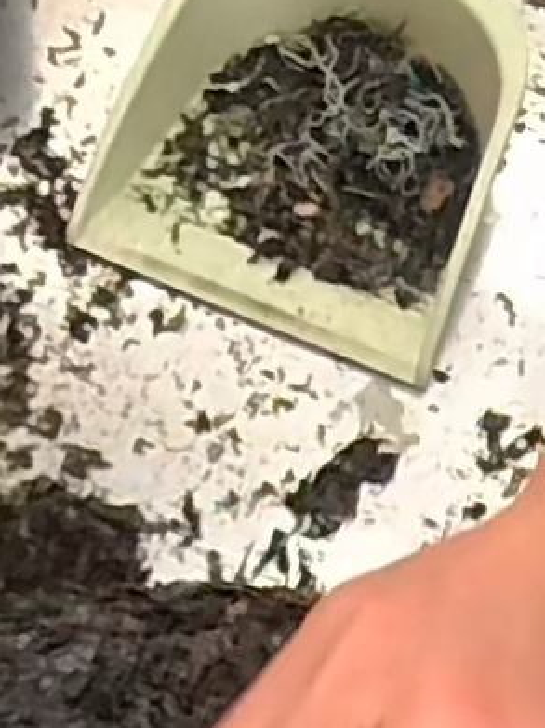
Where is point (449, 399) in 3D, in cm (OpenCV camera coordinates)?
(9.7, 1.9, 62.8)

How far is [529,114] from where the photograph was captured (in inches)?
27.19

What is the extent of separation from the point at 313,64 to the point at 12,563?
324mm

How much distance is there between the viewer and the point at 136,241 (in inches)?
26.31

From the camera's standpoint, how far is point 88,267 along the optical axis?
67.0 cm

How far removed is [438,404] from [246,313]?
4.64 inches

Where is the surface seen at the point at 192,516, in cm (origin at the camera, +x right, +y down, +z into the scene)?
(-4.0, 7.6, 61.1)

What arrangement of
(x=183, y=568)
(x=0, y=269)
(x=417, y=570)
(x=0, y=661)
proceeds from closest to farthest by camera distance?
(x=417, y=570) → (x=0, y=661) → (x=183, y=568) → (x=0, y=269)

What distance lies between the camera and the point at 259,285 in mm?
649

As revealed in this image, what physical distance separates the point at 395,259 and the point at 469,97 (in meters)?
0.112

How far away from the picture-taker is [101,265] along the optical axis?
66.8cm

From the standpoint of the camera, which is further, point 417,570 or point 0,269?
point 0,269

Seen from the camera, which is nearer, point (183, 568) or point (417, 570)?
point (417, 570)

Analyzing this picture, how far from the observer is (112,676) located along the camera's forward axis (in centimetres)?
36.6

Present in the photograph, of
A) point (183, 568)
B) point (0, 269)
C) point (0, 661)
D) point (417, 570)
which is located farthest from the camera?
point (0, 269)

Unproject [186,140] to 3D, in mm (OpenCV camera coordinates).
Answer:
(-52, -136, 694)

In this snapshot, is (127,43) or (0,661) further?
(127,43)

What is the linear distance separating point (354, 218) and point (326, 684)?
42.3cm

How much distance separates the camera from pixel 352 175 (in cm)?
66.1

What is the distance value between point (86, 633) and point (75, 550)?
23.2 centimetres

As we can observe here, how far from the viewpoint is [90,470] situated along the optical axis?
62.4cm

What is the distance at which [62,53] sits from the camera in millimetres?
730

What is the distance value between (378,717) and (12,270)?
465 millimetres
